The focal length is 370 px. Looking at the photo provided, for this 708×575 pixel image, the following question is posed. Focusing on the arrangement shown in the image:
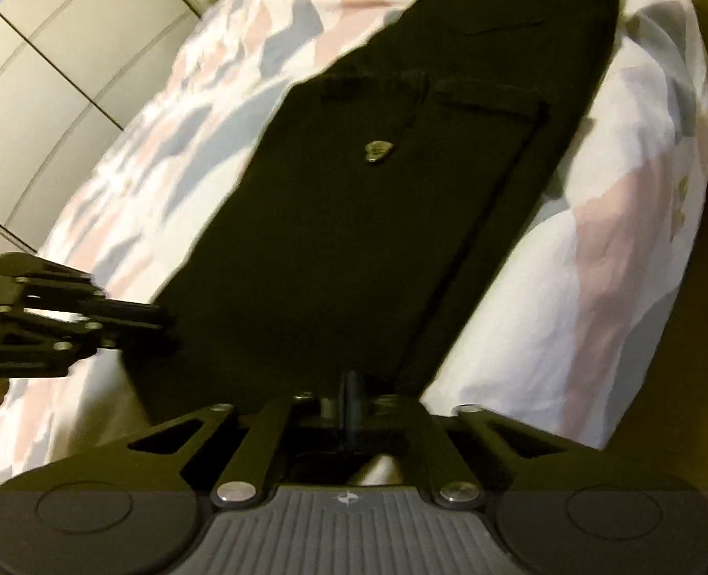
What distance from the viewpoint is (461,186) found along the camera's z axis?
176 mm

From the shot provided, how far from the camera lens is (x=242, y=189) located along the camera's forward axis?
0.27m

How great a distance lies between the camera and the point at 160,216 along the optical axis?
370 mm

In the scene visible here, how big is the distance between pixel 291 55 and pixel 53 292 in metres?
0.43

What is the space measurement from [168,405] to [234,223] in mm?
132

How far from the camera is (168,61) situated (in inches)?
73.30

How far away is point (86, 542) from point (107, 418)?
252 mm

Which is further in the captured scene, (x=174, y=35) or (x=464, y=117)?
(x=174, y=35)

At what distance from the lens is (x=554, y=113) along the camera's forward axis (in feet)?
0.57

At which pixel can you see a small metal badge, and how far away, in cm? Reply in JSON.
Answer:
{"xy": [377, 150], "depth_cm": 21.6}

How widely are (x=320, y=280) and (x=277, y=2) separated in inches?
23.92

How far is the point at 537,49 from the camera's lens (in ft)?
0.65

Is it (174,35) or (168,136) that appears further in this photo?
(174,35)

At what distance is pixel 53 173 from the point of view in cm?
162.8

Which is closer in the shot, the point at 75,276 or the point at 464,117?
the point at 464,117

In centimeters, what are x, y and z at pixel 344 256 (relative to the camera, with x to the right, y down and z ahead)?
(-0.5, -1.6, 19.1)

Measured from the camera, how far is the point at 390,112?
0.750ft

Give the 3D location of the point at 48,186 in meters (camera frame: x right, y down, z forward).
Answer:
(-1.805, -0.616, 1.634)
